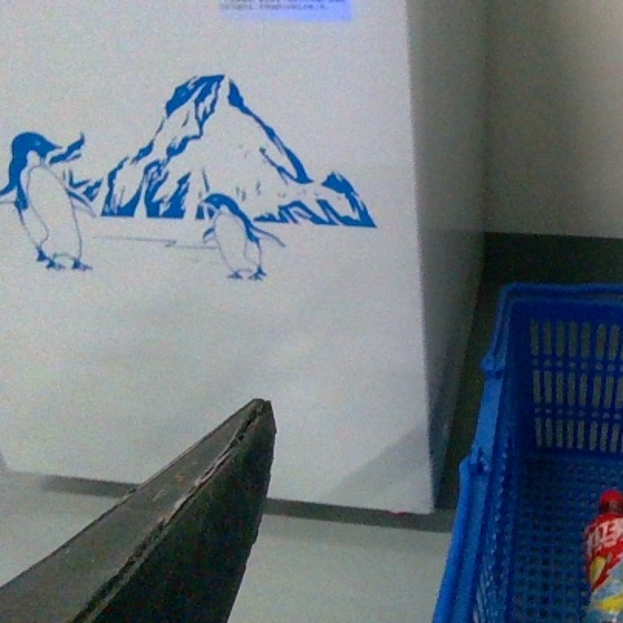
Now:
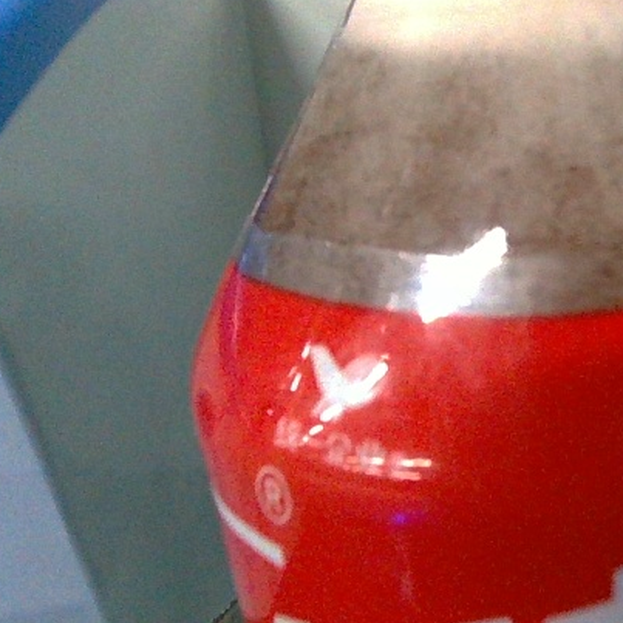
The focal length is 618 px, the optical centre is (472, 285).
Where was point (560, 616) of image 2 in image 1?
out of view
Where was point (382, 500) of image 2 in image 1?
out of view
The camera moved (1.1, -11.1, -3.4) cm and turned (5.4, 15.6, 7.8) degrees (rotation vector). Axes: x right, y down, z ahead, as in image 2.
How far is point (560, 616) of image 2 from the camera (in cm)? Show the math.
In image 1: out of view, so can't triangulate
Depth by eye ≈ 8.3 cm
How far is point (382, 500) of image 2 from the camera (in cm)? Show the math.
In image 1: out of view, so can't triangulate
Depth by eye ≈ 9.0 cm
